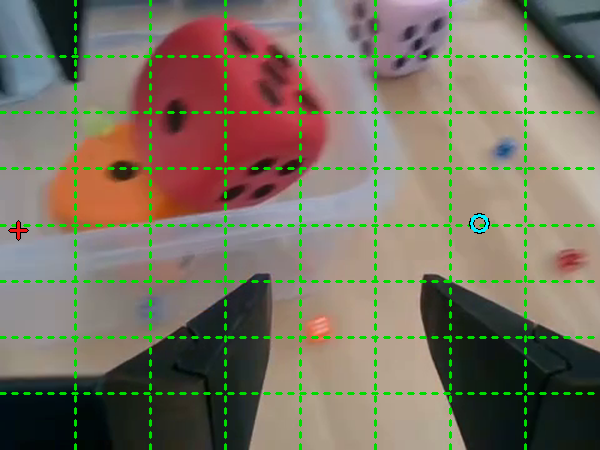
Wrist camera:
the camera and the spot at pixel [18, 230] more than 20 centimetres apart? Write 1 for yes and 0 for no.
1
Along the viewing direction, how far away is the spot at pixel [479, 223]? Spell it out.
thirty-four centimetres
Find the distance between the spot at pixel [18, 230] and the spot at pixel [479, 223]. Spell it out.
thirty-seven centimetres
